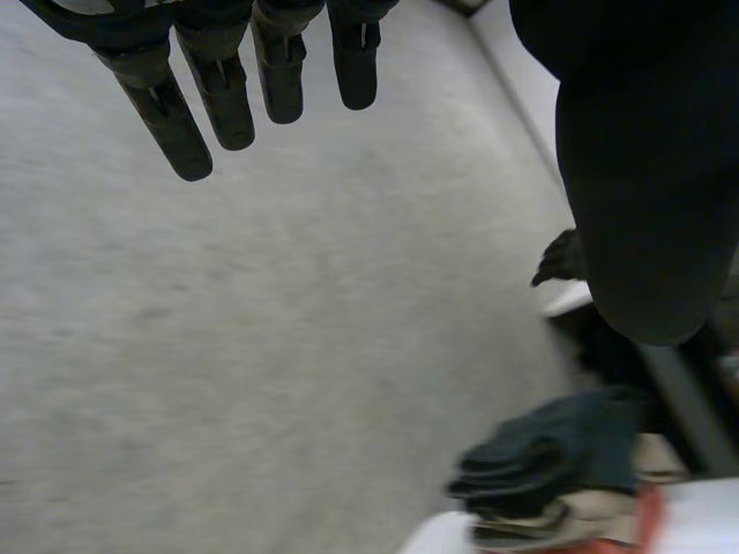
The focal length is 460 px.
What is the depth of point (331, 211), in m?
1.095
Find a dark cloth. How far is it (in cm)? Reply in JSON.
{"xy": [570, 444], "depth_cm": 50.8}
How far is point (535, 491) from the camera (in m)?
0.537
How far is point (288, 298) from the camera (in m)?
0.894
